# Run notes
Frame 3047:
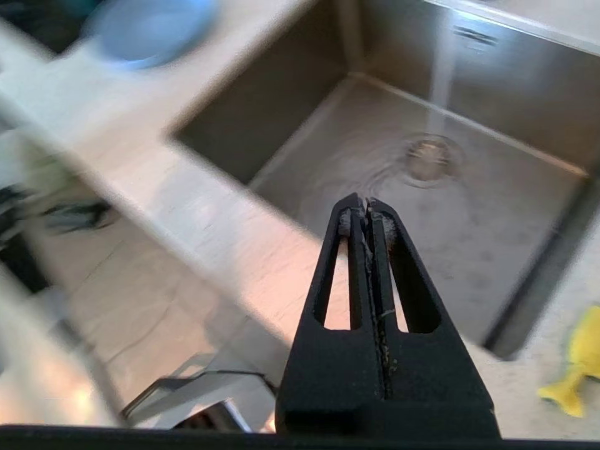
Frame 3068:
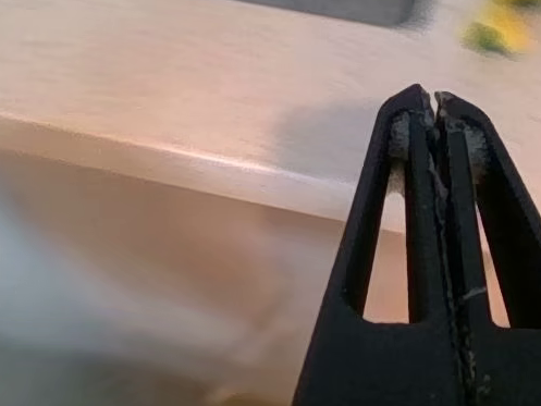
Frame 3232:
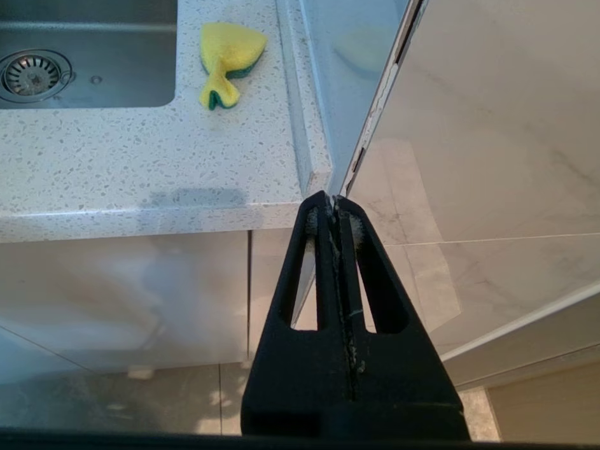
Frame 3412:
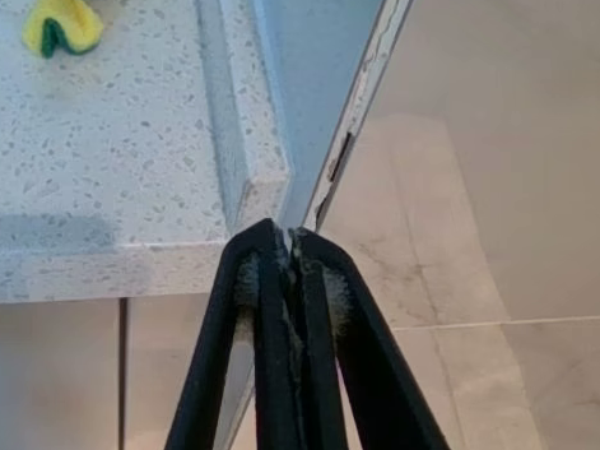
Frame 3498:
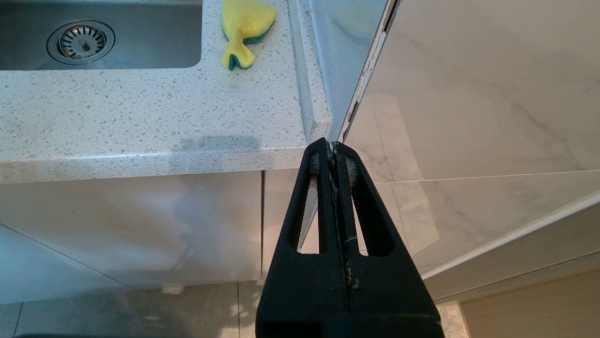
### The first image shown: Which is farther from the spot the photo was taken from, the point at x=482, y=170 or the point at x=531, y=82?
The point at x=482, y=170.

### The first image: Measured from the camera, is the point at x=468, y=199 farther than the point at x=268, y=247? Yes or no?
Yes.

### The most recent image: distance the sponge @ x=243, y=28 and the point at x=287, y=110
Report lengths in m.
0.101 m.

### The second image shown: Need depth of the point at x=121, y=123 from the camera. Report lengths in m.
0.366 m.

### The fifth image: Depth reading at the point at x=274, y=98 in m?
0.333 m.

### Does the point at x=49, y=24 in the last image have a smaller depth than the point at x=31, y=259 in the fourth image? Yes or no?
No.

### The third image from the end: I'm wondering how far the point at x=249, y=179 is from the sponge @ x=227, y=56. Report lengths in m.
0.115 m.

